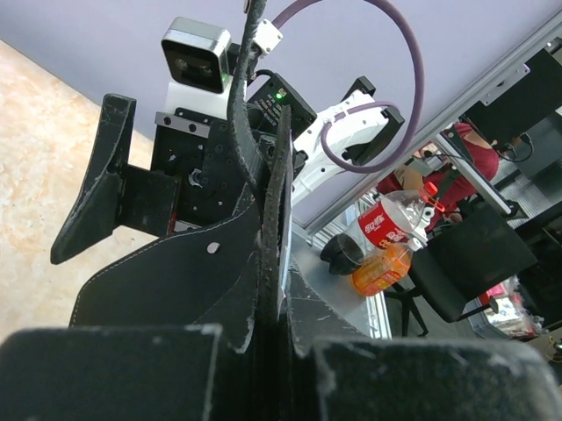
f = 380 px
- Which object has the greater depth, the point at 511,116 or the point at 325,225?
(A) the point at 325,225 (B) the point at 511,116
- A
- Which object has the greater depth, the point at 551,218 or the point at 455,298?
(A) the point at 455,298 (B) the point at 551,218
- B
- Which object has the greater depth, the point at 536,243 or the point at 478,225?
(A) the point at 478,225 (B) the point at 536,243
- B
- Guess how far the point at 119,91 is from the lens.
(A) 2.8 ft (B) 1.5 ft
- A
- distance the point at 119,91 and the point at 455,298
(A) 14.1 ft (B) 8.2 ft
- B
